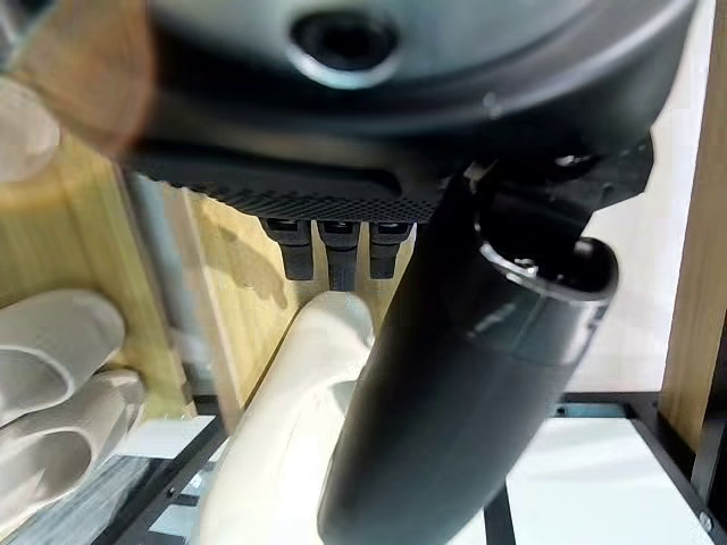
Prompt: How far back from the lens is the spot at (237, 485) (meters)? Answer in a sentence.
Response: From the viewpoint of this photo, the spot at (237, 485) is 0.157 meters away.

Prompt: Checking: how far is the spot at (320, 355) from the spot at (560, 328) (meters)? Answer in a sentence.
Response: The estimated distance from the spot at (560, 328) to the spot at (320, 355) is 0.172 meters.

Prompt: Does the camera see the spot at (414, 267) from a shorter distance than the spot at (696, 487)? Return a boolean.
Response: true

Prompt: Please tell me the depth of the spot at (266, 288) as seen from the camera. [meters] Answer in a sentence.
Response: From where the picture was taken, the spot at (266, 288) is about 0.215 meters away.

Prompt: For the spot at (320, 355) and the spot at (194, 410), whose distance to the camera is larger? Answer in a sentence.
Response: Seen from the camera, of the spot at (320, 355) and the spot at (194, 410) the further one is the spot at (194, 410).

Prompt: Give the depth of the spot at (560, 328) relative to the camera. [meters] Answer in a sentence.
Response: The distance from the camera to the spot at (560, 328) comes out to 0.045 meters.

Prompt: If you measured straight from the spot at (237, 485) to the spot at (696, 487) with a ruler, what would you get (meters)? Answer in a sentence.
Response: Taking depth into account, the spot at (237, 485) and the spot at (696, 487) are 0.375 meters apart.

